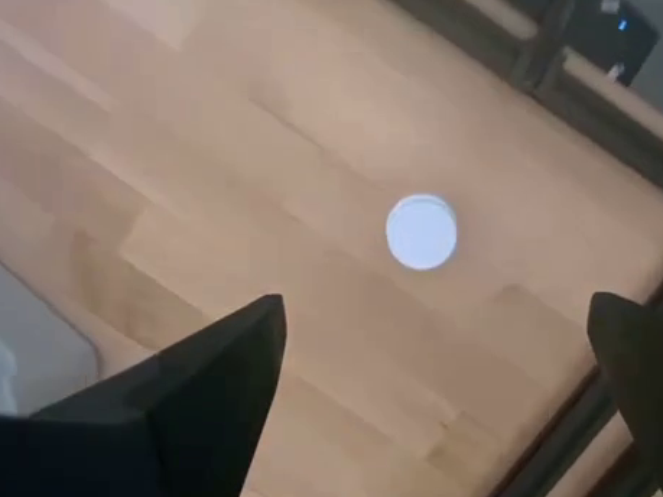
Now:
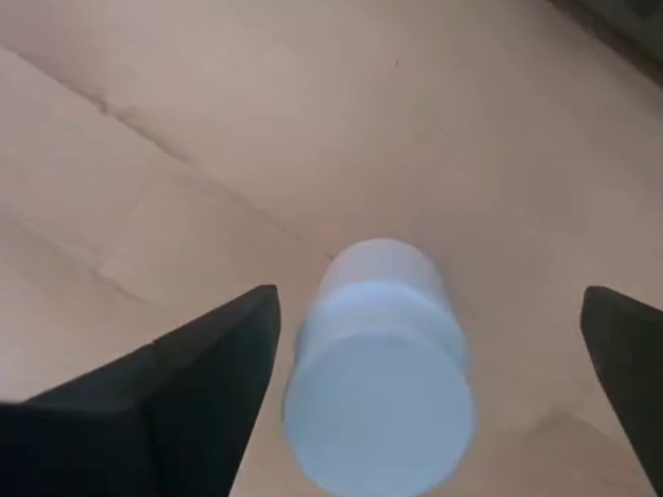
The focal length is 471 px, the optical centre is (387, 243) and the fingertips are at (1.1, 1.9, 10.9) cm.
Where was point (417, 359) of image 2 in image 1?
[437, 221]
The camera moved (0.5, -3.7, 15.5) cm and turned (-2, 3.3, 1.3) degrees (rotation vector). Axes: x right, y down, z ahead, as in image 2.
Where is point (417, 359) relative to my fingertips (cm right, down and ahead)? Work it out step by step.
Match in image 1: (437, 221)
Lens distortion: small
Corrected for the turn = (437, 221) rotated by (2, -3.3, -1.3) degrees = (409, 204)
Shift in y = 204 - 359 = -155 px
Pixels from centre = 204 - 243 = -39 px
Depth = (focal length * move down - pixels from centre * move ahead) / shift = (471 * (-3.7) - (-39) * 15.5) / (-155) = (-1742.7 - (-604.5)) / (-155) = -1138.2 / (-155) = 7.3 cm
Right of the camera = (x - centre x) * depth / focal length = (417 - 387) * 7.3 / 471 = 0.5 cm
Down from the camera = (y - centre y) * depth / focal length = (359 - 243) * 7.3 / 471 = 1.8 cm
Offset = (right, down, depth) - fingertips = (0.5, 1.8, 7.3) - (1.1, 1.9, 10.9) = (-0.6, -0.1, -3.6) cm
Between the fingers? maybe
